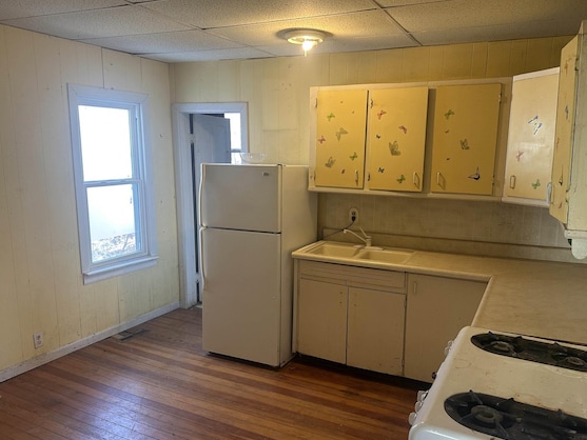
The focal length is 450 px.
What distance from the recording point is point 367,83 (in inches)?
139

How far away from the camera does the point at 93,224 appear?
3.80 meters

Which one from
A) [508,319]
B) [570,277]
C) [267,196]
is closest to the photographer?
[508,319]

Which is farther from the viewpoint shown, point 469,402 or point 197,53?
point 197,53

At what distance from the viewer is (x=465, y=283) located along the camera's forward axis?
9.34 feet

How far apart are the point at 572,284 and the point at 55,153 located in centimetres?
358

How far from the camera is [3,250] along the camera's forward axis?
311 cm

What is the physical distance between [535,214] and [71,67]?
3.59 m

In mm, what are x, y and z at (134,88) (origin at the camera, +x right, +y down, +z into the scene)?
(-1398, -1154, 4021)

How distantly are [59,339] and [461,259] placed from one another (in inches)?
123

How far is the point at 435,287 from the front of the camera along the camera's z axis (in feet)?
9.69

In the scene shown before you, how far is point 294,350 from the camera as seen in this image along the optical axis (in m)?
3.54

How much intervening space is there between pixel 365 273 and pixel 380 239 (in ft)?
1.94

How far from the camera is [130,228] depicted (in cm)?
417

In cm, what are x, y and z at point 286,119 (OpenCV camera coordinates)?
(-6, -87, 394)

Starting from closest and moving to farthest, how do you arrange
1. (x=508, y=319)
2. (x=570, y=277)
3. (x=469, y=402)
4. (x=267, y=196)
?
(x=469, y=402) < (x=508, y=319) < (x=570, y=277) < (x=267, y=196)

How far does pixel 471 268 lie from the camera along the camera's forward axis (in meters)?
2.93

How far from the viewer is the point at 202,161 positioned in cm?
472

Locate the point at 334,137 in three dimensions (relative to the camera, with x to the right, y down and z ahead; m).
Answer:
(0.31, -0.62, 3.38)

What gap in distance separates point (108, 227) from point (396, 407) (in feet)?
9.05

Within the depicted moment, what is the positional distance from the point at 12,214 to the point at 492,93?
10.9ft

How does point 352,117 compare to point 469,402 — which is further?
point 352,117

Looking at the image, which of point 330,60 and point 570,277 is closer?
point 570,277
